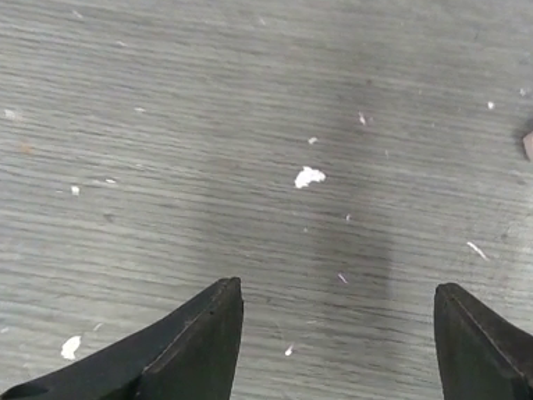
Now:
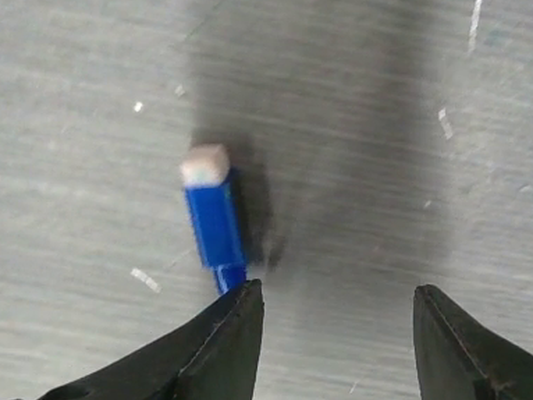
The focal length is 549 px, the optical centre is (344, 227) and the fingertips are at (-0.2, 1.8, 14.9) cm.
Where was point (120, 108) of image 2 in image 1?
[478, 107]
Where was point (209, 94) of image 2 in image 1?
out of view
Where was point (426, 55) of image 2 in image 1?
out of view
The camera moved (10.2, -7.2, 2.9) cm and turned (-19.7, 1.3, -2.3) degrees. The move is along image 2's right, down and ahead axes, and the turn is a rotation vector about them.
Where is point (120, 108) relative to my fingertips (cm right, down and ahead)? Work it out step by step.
Same point in image 1: (478, 107)
Lens distortion: small
Corrected for the turn = (478, 107) rotated by (19.7, -1.3, 2.3) degrees = (493, -108)
Parallax in x = 493 - 120 = 373 px
Pixels from centre = 493 - 344 = 149 px
Depth = (focal length * move right - pixels from centre * move ahead) / parallax = (549 * 10.2 - 149 * 2.9) / 373 = (5599.8 - 432.1) / 373 = 5167.7 / 373 = 13.9 cm
Right of the camera = (x - centre x) * depth / focal length = (120 - 344) * 13.9 / 549 = -5.7 cm
Down from the camera = (y - centre y) * depth / focal length = (108 - 227) * 13.9 / 549 = -3.0 cm
From the fingertips = (right, down, depth) - fingertips = (-5.7, -3.0, 13.9) - (-0.2, 1.8, 14.9) = (-5.5, -4.8, -1.0) cm
Would the fingertips close on that exact spot? no
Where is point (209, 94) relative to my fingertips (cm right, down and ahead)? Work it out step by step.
Same point in image 1: out of view, so can't triangulate
Depth by eye: about 13.6 cm
Right of the camera = (x - centre x) * depth / focal length = (209 - 344) * 13.6 / 549 = -3.3 cm
Down from the camera = (y - centre y) * depth / focal length = (94 - 227) * 13.6 / 549 = -3.3 cm
From the fingertips = (right, down, depth) - fingertips = (-3.3, -3.3, 13.6) - (-0.2, 1.8, 14.9) = (-3.1, -5.1, -1.3) cm
Would the fingertips close on that exact spot? no
